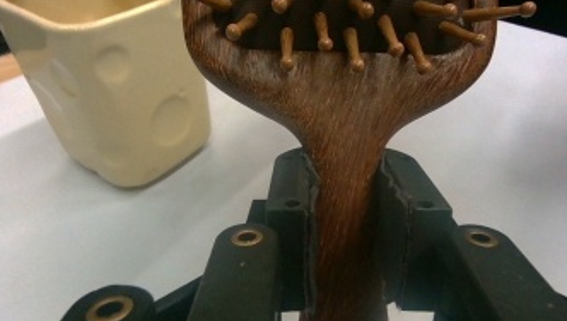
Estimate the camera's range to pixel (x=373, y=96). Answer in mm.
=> Approximately 80 mm.
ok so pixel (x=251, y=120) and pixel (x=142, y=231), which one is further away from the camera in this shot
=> Pixel (x=251, y=120) is further.
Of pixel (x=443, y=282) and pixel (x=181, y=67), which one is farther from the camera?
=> It's pixel (x=181, y=67).
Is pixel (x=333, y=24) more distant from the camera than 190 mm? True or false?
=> False.
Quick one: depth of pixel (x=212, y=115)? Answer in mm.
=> 313 mm from the camera.
